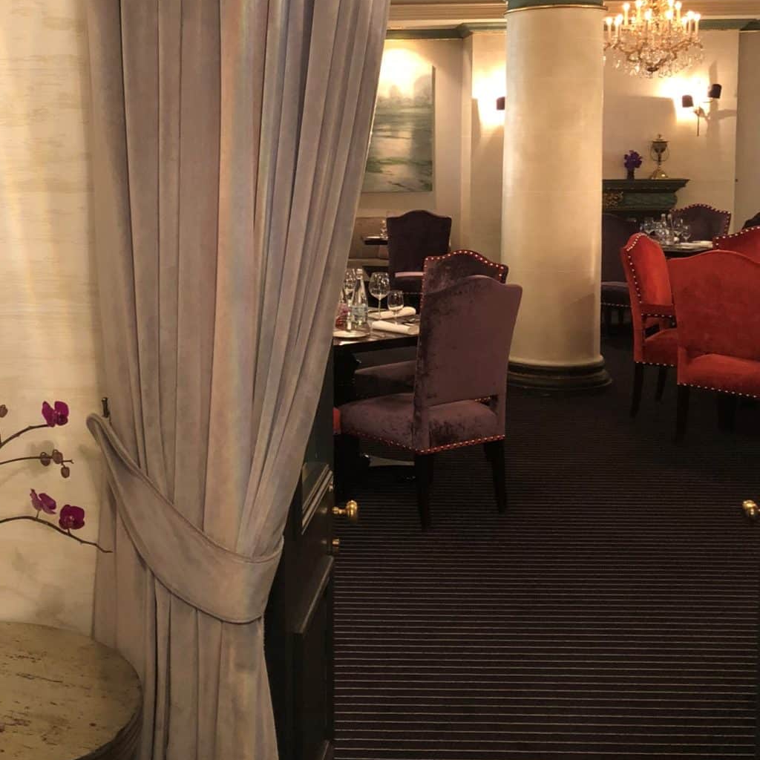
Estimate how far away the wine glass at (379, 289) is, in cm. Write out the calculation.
Opposite edges: (376, 271), (381, 309)
Actual span ≈ 19.5 cm
Span in the image = √((381 − 376)² + (309 − 271)²) = 38 px
Focal length ≈ 1150 px
Distance from the camera = focal length × actual span ÷ span in the image = 1150 × 19.5 ÷ 38 = 590.1 cm
